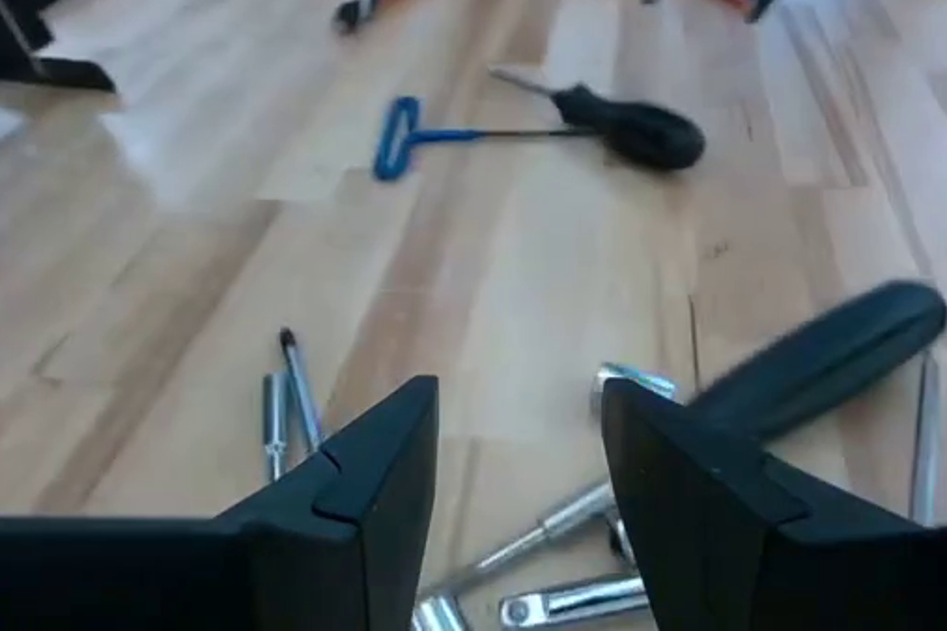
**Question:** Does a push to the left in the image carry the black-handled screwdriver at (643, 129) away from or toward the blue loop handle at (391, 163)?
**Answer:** toward

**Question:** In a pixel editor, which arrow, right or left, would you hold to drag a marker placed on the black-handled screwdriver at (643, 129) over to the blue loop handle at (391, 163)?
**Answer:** left

